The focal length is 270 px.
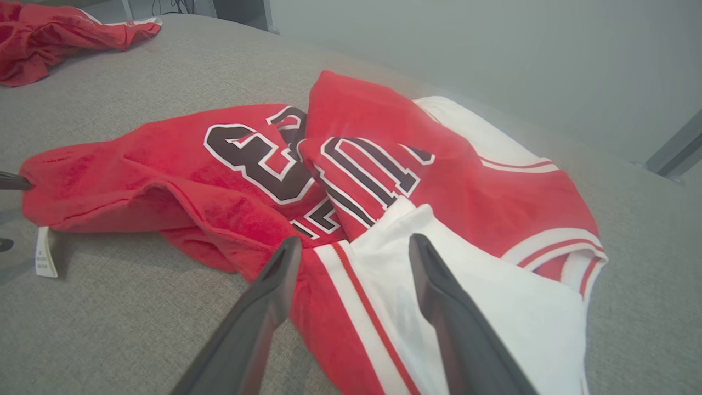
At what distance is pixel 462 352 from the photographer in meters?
0.063

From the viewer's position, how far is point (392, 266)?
0.133 metres

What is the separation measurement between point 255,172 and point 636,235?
0.959 ft

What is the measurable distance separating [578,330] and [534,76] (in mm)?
509

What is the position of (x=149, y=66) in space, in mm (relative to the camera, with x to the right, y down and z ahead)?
(-239, -155, 317)

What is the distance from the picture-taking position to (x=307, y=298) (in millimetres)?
127

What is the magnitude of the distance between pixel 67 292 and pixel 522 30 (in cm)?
65.6

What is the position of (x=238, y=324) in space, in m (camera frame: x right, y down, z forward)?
(-0.027, 0.031, 0.065)

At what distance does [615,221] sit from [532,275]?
13.1 centimetres

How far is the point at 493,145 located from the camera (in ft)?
0.786

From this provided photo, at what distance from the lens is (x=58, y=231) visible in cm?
17.2

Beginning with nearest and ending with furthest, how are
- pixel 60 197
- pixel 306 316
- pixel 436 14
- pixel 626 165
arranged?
pixel 306 316 → pixel 60 197 → pixel 626 165 → pixel 436 14

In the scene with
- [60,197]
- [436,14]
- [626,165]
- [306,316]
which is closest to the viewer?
[306,316]

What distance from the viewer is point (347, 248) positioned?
5.21 inches

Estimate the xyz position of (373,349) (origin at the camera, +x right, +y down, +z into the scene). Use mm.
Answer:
(10, 66, 116)

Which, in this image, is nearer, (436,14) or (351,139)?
(351,139)

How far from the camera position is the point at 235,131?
164 mm

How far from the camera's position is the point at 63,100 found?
0.267m

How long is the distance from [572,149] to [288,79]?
322mm

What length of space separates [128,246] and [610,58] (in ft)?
2.189

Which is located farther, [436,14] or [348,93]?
[436,14]

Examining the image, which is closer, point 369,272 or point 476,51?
point 369,272

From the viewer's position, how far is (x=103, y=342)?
13.6 centimetres
